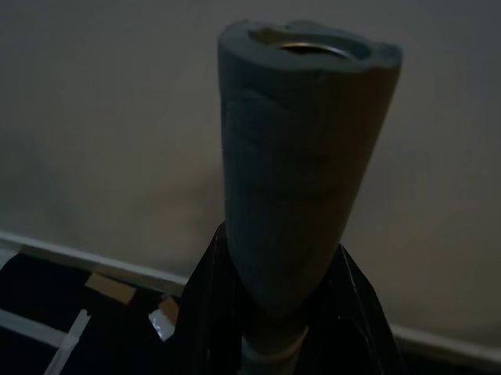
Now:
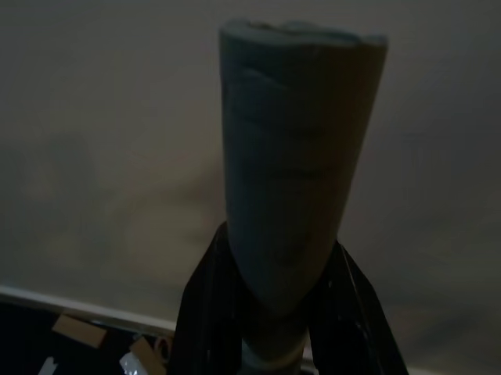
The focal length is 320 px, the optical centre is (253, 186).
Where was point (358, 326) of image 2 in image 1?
on the gripper
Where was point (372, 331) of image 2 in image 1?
on the gripper
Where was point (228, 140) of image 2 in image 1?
on the gripper
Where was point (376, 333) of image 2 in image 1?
on the gripper
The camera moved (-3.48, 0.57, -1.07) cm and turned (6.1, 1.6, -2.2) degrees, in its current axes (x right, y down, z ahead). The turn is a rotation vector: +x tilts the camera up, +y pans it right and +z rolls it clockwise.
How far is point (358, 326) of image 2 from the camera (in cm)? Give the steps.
Match in image 1: it moves with the camera, so can't triangulate
Depth by eye ≈ 6.2 cm
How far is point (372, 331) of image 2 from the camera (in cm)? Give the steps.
Match in image 1: it moves with the camera, so can't triangulate
Depth by eye ≈ 6.2 cm
